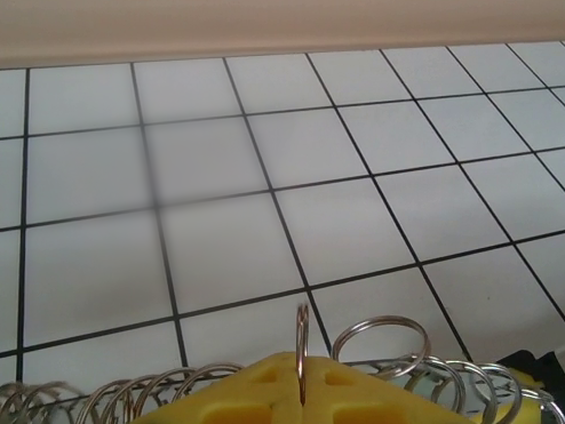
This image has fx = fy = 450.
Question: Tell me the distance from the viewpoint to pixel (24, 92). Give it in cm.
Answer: 43.9 cm

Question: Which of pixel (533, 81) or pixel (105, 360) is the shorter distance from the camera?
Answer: Pixel (105, 360)

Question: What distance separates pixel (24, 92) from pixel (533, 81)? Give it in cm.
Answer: 59.1 cm

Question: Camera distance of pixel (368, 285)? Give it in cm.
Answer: 35.8 cm

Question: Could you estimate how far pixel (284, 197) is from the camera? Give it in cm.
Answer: 40.1 cm

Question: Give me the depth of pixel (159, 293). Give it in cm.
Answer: 33.1 cm

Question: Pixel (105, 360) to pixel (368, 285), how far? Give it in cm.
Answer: 19.8 cm

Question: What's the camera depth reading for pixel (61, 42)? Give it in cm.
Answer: 48.7 cm

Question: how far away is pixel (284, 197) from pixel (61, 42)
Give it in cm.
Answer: 30.4 cm

